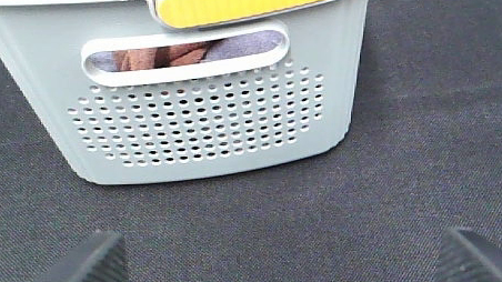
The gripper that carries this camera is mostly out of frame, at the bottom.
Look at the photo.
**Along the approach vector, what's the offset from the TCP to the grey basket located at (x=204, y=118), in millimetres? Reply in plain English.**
Ignoring sideways offset, the grey basket located at (x=204, y=118) is ahead of the fingertips along the gripper's axis by 253 millimetres.

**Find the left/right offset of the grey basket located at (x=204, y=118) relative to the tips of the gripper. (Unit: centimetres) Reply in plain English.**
Measured sideways from the fingers, the position of the grey basket located at (x=204, y=118) is 4.8 centimetres to the left.

